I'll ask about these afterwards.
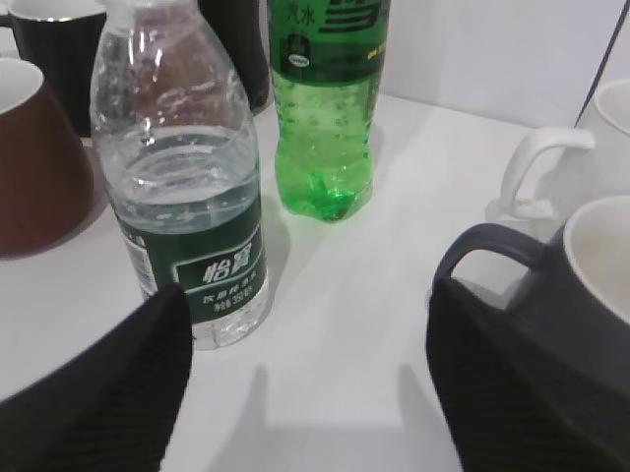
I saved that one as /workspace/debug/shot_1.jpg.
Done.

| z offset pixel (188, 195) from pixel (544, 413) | 9.4 cm |
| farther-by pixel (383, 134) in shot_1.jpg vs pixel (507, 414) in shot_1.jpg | 28.3 cm |
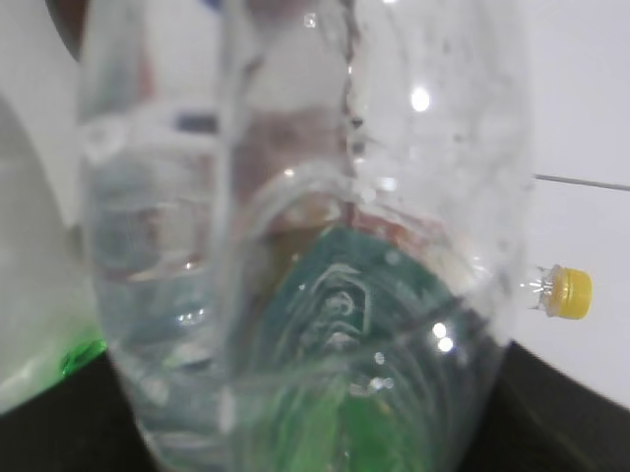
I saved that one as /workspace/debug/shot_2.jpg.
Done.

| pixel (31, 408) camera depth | 7.0 cm |
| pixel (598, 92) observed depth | 34.9 cm |
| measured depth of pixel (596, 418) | 6.6 cm |
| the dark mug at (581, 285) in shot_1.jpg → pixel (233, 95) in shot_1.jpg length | 12.6 cm |
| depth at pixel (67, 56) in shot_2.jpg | 17.0 cm |
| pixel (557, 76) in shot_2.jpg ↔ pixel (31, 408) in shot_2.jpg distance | 37.5 cm |
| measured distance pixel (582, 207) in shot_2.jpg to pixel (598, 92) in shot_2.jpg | 8.3 cm |
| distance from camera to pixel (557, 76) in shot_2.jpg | 35.0 cm |
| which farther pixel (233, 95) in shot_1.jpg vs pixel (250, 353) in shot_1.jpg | Pixel (250, 353) in shot_1.jpg |
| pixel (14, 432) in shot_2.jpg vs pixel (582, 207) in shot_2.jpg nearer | Pixel (14, 432) in shot_2.jpg |
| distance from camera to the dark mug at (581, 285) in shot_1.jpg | 14.8 cm |
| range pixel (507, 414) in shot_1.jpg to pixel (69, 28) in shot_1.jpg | 33.4 cm |
